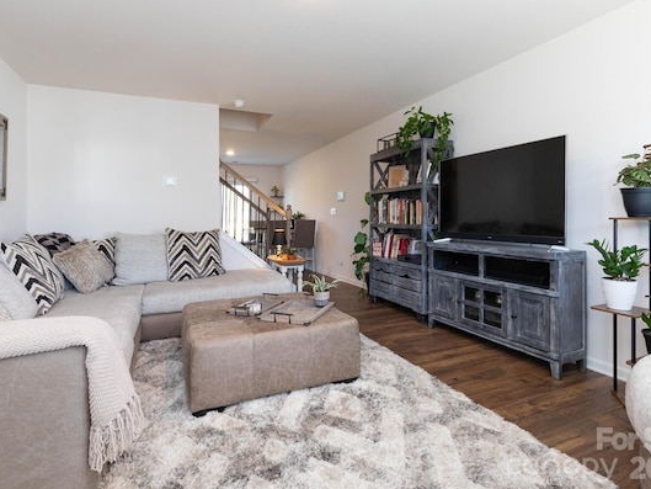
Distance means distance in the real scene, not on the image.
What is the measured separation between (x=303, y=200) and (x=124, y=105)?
4.13 meters

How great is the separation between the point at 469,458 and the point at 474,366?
1.06 meters

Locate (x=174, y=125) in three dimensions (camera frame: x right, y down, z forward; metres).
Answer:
(-1.62, -1.28, 4.02)

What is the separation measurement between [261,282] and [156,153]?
1.94m

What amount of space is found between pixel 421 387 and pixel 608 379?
3.99ft

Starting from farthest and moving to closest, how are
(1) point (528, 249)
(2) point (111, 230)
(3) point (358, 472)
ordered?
(2) point (111, 230) > (1) point (528, 249) > (3) point (358, 472)

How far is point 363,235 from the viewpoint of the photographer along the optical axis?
481 cm

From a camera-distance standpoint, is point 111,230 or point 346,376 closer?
point 346,376

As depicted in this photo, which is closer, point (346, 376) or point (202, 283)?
point (346, 376)

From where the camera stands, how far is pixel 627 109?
7.46ft

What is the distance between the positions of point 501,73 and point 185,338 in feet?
10.2

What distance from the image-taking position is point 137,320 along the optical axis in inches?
97.2

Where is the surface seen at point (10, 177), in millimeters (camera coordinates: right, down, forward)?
(-2626, -555, 3145)

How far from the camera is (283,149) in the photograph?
7.05 metres

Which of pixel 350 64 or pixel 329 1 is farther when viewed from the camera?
pixel 350 64

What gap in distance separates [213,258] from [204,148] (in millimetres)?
1354

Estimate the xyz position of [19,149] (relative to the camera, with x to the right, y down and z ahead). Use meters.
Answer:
(-2.71, -0.84, 3.34)

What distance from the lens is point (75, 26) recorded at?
2456 mm

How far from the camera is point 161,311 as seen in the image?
9.36 ft

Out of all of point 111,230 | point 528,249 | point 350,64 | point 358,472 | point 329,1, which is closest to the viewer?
point 358,472

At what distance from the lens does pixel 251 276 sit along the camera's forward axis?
3415mm

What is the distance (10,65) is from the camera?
121 inches

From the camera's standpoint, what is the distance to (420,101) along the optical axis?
3.99 m
